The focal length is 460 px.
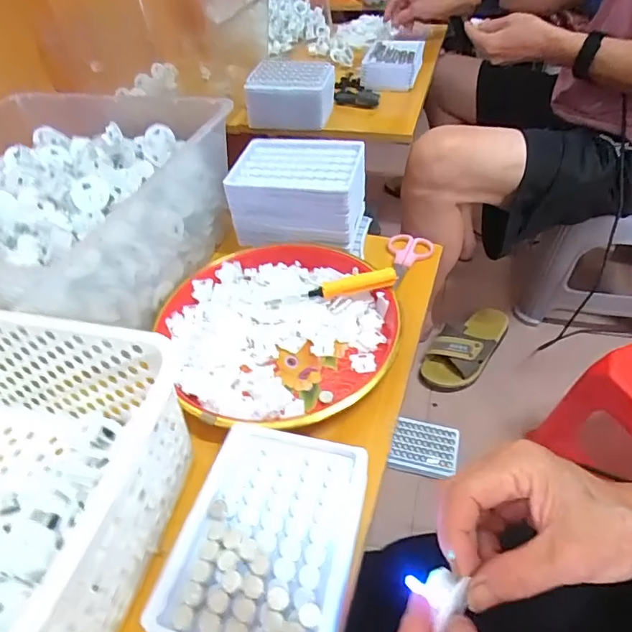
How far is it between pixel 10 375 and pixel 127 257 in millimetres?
129

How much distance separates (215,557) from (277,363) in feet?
0.57

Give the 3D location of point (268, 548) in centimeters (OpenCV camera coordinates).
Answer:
(-2.8, 13.7, 27.1)

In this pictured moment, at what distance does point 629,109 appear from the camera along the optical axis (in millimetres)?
724

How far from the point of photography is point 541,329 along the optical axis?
3.499 feet

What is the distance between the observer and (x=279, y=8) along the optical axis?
37.57 inches

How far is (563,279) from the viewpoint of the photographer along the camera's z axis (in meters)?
1.00

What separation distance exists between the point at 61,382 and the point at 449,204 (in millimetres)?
635

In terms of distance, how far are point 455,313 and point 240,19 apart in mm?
802

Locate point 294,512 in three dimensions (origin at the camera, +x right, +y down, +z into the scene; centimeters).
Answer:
(-1.3, 12.3, 28.6)

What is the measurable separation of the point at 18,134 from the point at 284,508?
1.831 ft

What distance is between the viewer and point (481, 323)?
106.2 centimetres

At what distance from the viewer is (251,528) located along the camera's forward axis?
0.28 meters

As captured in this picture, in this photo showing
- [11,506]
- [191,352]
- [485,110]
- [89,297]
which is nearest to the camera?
[11,506]

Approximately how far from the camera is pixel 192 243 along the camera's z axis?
0.48m

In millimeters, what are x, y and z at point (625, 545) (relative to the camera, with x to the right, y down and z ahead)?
(148, 110, 219)

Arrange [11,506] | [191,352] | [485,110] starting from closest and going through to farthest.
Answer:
[11,506], [191,352], [485,110]

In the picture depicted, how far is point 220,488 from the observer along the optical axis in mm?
296

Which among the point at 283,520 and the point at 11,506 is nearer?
the point at 283,520

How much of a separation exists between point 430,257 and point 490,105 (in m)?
0.85

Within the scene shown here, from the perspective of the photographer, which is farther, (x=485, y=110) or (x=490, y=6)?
(x=485, y=110)

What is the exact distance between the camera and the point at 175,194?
1.459 ft

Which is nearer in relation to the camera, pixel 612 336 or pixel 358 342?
pixel 358 342
